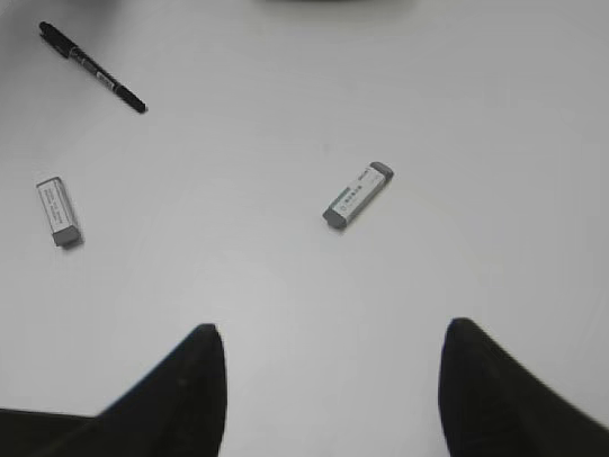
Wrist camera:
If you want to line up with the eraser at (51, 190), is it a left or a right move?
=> left
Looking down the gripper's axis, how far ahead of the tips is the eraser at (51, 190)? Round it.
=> 0.28 meters
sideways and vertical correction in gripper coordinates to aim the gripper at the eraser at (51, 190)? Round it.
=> 0.20 meters to the left; 0.05 meters down
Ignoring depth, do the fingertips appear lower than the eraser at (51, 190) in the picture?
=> yes
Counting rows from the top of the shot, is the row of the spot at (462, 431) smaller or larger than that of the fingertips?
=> larger
